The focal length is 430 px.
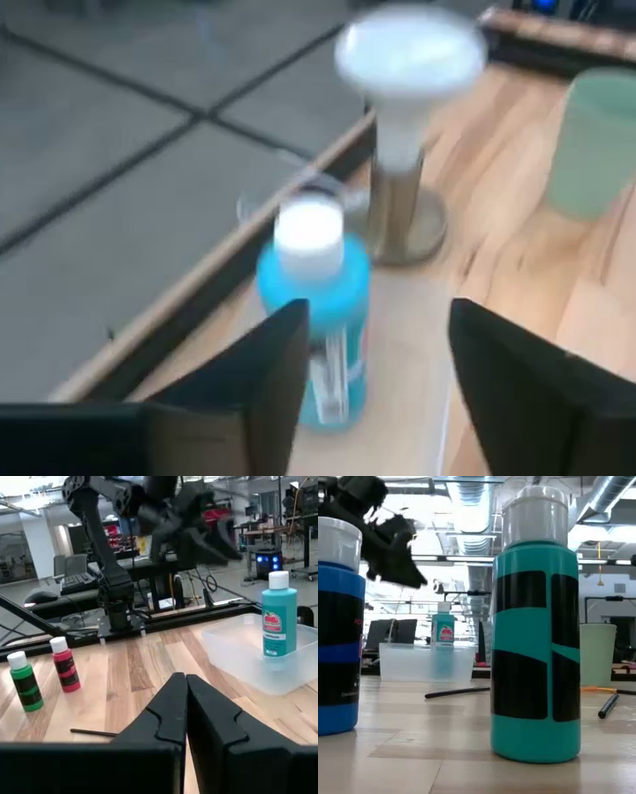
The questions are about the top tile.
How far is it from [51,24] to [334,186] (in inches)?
137.42

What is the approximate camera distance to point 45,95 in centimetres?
238.7

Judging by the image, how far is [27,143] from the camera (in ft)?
6.811

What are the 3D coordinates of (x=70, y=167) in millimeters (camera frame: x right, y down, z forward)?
(-1071, -308, 1933)

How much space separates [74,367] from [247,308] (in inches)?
46.62

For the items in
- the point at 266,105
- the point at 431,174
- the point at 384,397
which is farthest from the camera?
the point at 266,105

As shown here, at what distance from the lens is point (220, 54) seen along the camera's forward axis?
2.569 metres

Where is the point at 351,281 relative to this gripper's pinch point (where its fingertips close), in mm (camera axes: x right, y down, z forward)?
(-3, -2, 70)

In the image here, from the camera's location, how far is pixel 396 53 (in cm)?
25.0

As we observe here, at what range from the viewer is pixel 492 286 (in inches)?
13.33

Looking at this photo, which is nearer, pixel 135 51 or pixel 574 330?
pixel 574 330

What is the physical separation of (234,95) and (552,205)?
209.5 cm

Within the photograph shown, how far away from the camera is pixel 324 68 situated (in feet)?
7.814

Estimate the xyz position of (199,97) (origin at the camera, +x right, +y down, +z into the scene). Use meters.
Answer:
(-0.606, -0.726, 2.255)

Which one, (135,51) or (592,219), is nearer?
(592,219)

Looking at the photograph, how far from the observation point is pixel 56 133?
2.121m

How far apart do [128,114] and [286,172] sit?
3.139 feet

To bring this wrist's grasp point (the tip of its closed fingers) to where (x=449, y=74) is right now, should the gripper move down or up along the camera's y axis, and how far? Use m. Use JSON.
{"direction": "up", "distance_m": 0.115}

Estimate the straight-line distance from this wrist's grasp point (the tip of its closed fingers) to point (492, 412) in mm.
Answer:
36

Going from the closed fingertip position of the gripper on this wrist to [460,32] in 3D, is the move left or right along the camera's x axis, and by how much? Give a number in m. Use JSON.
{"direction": "right", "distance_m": 0.072}

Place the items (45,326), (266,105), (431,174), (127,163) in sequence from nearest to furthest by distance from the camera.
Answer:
(431,174) → (45,326) → (127,163) → (266,105)

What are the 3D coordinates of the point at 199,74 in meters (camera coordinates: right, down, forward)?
(-0.651, -0.904, 2.421)

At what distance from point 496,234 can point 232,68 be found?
236.7 centimetres

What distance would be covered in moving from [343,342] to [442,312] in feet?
0.539

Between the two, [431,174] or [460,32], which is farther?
[431,174]

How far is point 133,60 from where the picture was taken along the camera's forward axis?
2591mm

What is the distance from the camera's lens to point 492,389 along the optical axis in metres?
0.079
